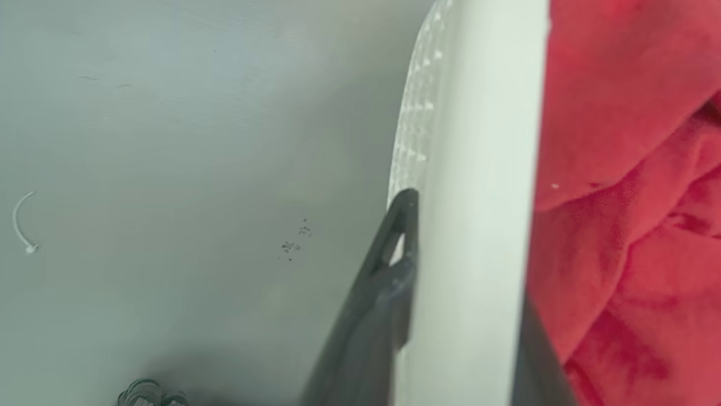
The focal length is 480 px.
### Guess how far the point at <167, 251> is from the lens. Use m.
Estimated at 0.349 meters.

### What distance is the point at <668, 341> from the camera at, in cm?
Roughly 10.5 centimeters from the viewpoint.

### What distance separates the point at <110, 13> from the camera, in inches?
The depth is 12.9 inches.

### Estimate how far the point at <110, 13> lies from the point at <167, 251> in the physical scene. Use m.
Straight line: 0.160 meters.

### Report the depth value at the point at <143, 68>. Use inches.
Roughly 13.1 inches from the viewpoint.

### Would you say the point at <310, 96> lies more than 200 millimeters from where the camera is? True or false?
True

